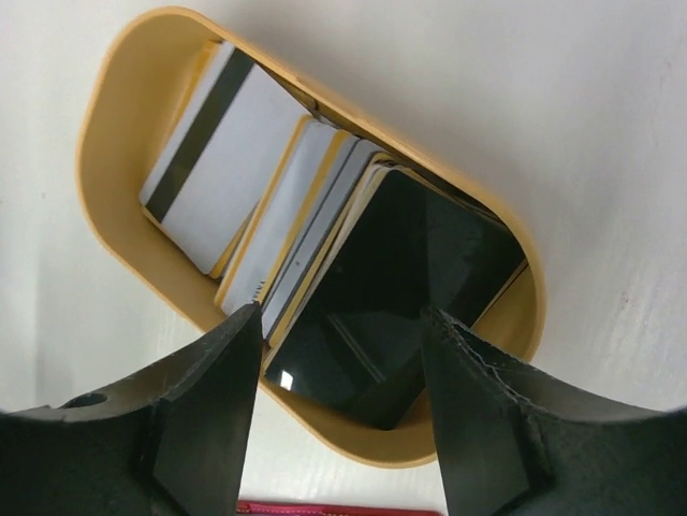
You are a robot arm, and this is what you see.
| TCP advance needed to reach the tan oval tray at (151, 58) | 10.3 cm |
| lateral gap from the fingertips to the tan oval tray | left by 7.8 cm |
